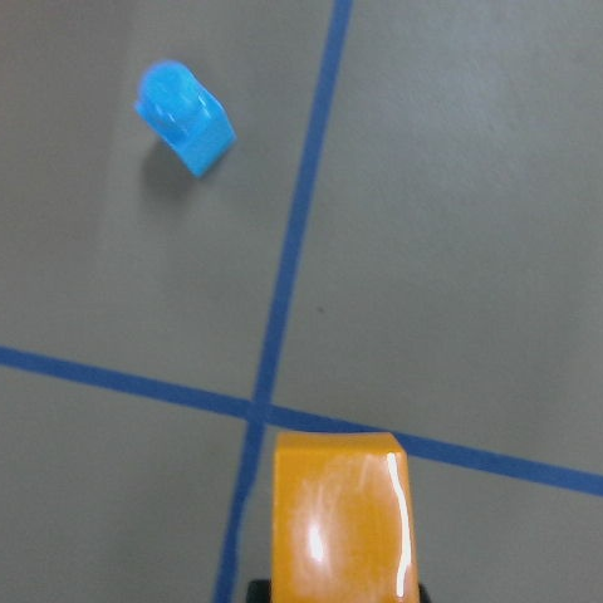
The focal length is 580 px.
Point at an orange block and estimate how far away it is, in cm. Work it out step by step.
Position in the image: (344, 547)
Opposite edges: (273, 518), (411, 518)
Apparent size = 411 - 273 = 138 px
Physical size ≈ 3.6 cm
Depth = focal length · physical size / apparent size = 580 · 3.6 / 138 = 15.1 cm
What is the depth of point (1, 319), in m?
0.338
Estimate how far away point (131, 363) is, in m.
0.328
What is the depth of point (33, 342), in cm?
33.5
